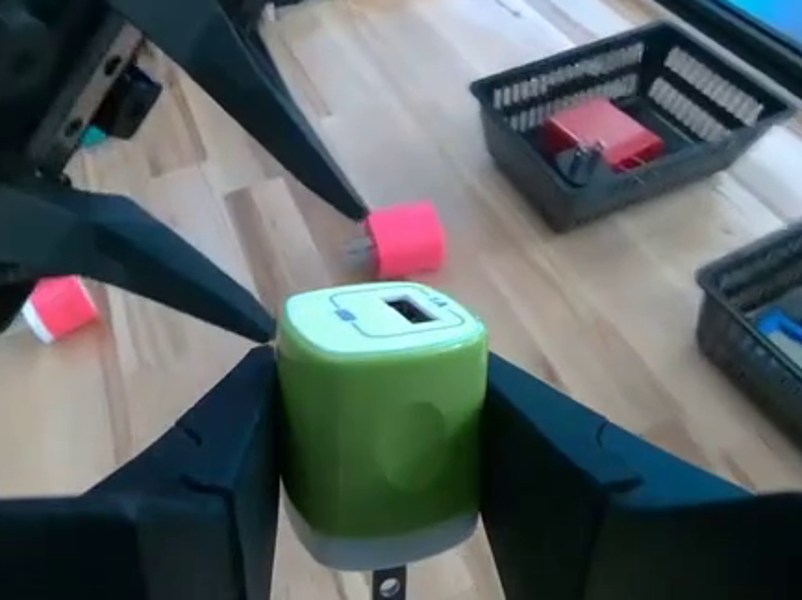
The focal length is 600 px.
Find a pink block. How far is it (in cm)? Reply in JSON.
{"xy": [406, 239], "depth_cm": 34.1}
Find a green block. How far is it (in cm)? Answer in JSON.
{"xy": [382, 404], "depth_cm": 8.1}
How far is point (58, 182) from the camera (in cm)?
15.7
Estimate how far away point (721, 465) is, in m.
0.28
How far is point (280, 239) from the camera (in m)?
0.39
